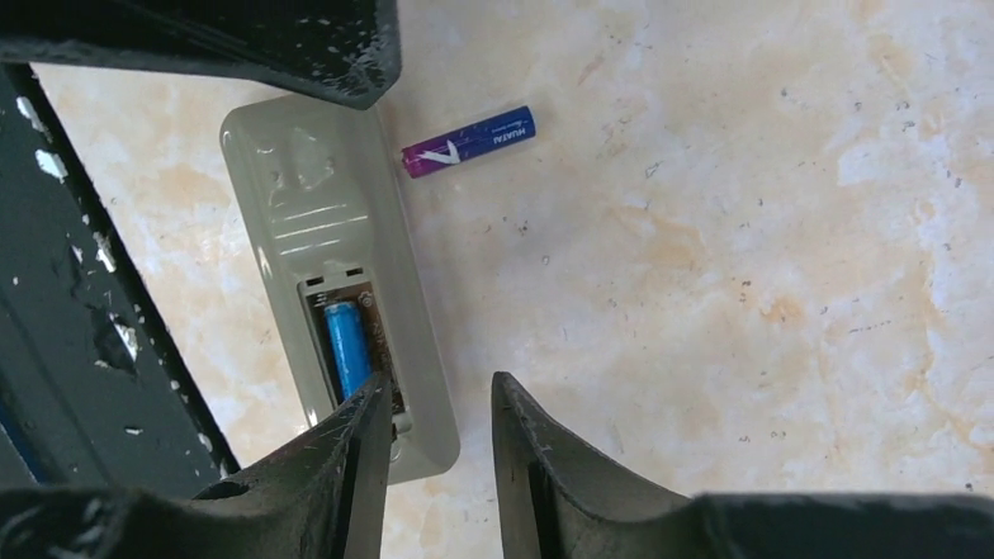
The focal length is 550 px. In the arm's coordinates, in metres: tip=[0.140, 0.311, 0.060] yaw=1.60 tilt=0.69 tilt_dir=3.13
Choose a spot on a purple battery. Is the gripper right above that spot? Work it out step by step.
Purple battery: pixel (498, 132)
Where the gripper would land: (440, 353)
Gap right in the picture ≈ 0.018 m
Gap up in the picture ≈ 0.071 m
Picture right, in the arm's axes = (cos(yaw), sin(yaw)) = (cos(1.60), sin(1.60)) = (-0.029, 1.000)
Picture up, in the arm's axes = (-sin(yaw), cos(yaw)) = (-1.000, -0.029)
Move = gap right × picture right + gap up × picture up = 0.018 × (-0.029, 1.000) + 0.071 × (-1.000, -0.029) = (-0.072, 0.016) m
Target = tip + move = (0.140, 0.311) + (-0.072, 0.016) = (0.068, 0.327) m
Distance to move = √((-0.072)² + 0.016²) = 0.074 m
Lined up (within 0.02 m)? 0.074 ≥ 0.02, so no
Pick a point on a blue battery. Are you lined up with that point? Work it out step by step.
Blue battery: pixel (342, 313)
Where the gripper would land: (440, 353)
Gap right in the picture ≈ -0.031 m
Gap up in the picture ≈ 0.014 m
Picture right, in the arm's axes = (cos(yaw), sin(yaw)) = (cos(1.60), sin(1.60)) = (-0.029, 1.000)
Picture up, in the arm's axes = (-sin(yaw), cos(yaw)) = (-1.000, -0.029)
Move = gap right × picture right + gap up × picture up = -0.031 × (-0.029, 1.000) + 0.014 × (-1.000, -0.029) = (-0.013, -0.031) m
Target = tip + move = (0.140, 0.311) + (-0.013, -0.031) = (0.127, 0.280) m
Distance to move = √((-0.013)² + (-0.031)²) = 0.034 m
Lined up (within 0.02 m)? 0.034 ≥ 0.02, so no
